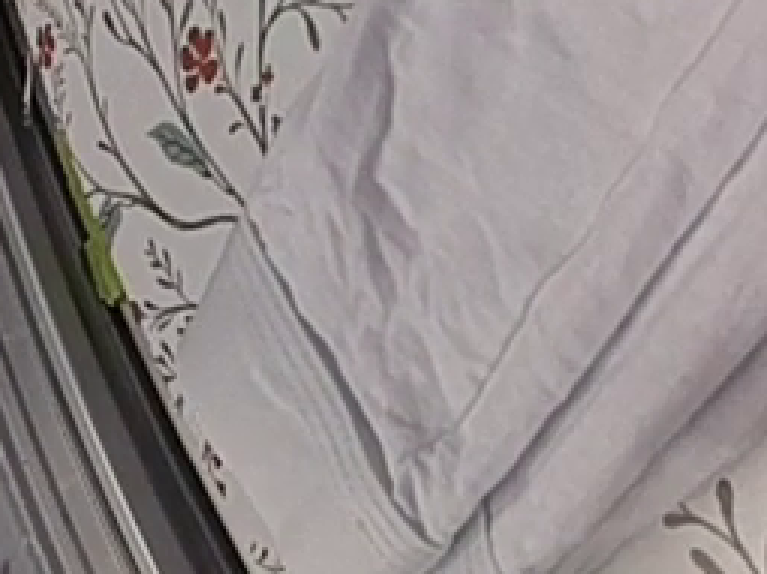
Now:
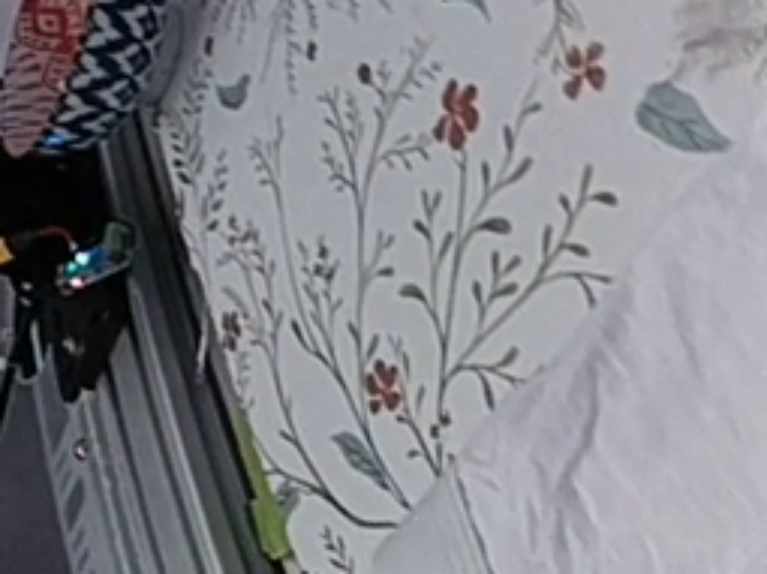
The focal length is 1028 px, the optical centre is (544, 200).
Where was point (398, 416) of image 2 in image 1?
[216, 87]
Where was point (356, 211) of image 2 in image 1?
out of view
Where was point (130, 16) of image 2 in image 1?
out of view
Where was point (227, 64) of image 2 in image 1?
out of view
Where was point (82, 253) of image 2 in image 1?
out of view
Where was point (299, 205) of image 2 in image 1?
out of view
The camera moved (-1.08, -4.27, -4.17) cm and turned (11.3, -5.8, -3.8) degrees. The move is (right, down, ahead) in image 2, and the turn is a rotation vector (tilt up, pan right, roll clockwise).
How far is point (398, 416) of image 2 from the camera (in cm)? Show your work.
Match in image 1: (216, 87)
Lens distortion: too large to triangulate
Depth ≈ 27.1 cm
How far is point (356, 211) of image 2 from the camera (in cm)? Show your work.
Match in image 1: out of view, so can't triangulate
Depth ≈ 30.1 cm
